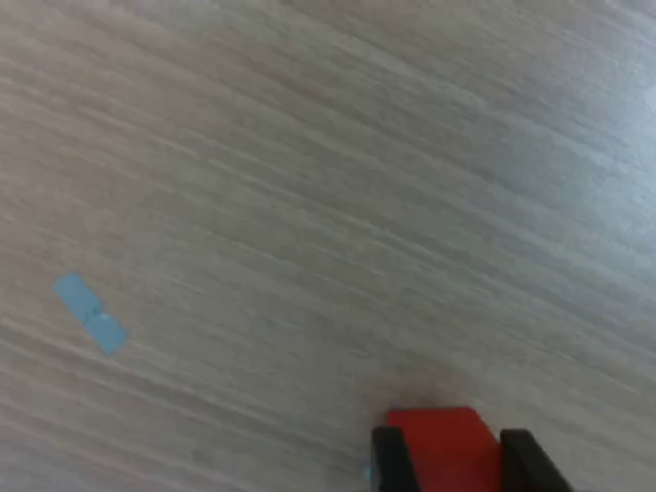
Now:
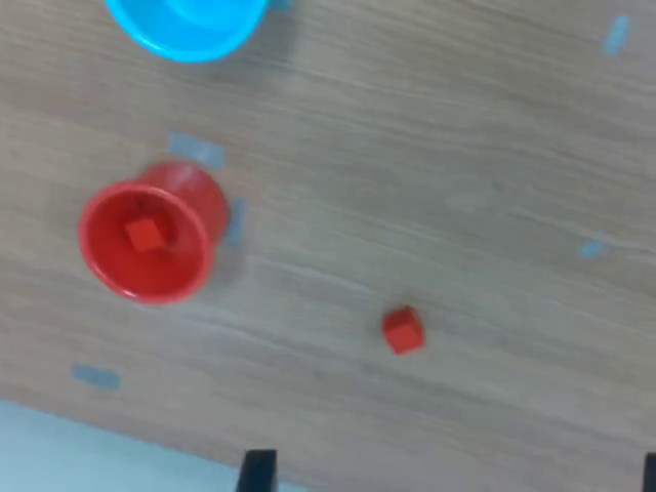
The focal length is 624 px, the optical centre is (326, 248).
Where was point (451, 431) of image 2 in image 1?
out of view
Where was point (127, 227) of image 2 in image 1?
out of view
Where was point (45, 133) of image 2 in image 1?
out of view
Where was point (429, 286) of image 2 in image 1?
out of view
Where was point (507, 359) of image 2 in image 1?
out of view
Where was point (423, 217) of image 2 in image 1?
out of view
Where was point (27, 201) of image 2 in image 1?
out of view
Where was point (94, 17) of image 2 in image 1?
out of view
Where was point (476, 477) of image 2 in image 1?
out of view
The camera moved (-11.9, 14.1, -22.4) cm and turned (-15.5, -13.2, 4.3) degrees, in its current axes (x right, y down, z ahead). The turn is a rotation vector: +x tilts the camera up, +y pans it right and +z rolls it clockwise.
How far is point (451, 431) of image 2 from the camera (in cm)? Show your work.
In image 1: out of view, so can't triangulate
Estimated depth: about 57.0 cm
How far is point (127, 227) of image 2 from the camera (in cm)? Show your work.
In image 1: out of view, so can't triangulate
Estimated depth: about 47.8 cm
